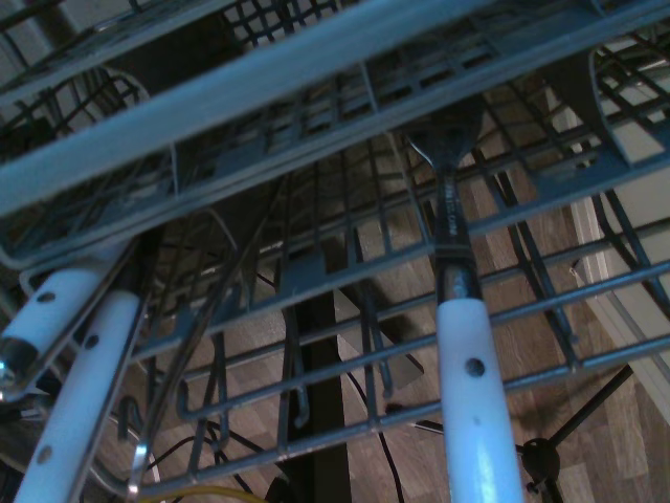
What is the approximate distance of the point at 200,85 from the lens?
8.0cm

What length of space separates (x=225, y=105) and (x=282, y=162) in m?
0.09

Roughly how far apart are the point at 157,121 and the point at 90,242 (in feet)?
0.37

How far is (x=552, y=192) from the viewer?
7.19 inches

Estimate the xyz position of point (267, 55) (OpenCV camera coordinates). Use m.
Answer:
(-0.009, -0.025, 0.078)

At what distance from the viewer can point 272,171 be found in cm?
17.2

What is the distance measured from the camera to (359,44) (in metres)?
0.08

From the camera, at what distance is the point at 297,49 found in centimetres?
7.8

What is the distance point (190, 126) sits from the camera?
82mm

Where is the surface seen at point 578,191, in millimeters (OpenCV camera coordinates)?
(66, -18, 179)

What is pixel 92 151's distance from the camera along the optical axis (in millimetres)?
83

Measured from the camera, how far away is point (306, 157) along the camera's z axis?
16.9cm

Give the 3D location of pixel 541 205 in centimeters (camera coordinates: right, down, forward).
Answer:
(5.7, -1.4, 18.0)

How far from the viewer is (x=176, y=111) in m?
0.08
